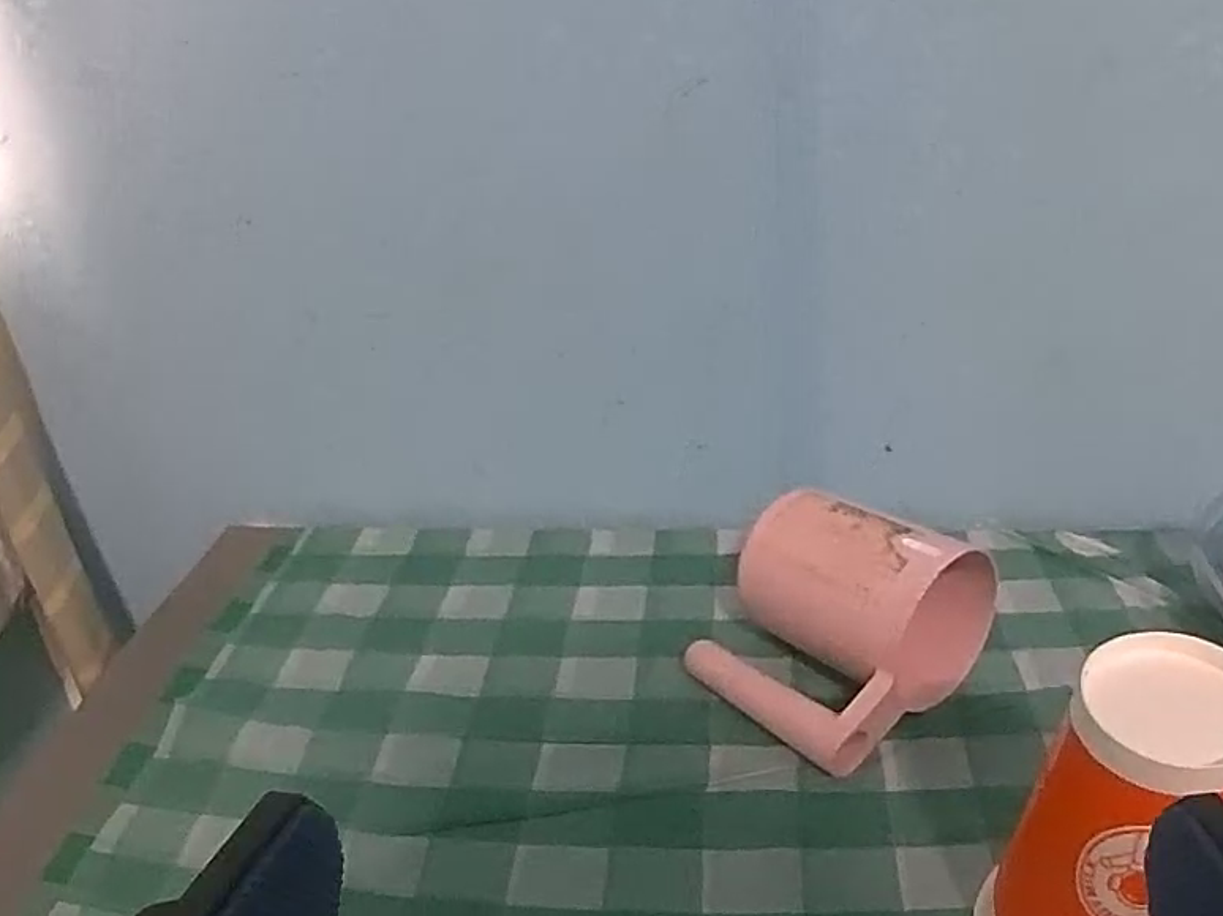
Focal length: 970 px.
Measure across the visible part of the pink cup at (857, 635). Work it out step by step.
Real size ≈ 10.9 cm
Edges: (738, 573), (956, 687)
Apparent size = √((956 - 738)² + (687 - 573)²) = 246 px
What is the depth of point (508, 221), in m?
0.469
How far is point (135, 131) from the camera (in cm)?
44.3
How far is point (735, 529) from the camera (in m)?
0.547
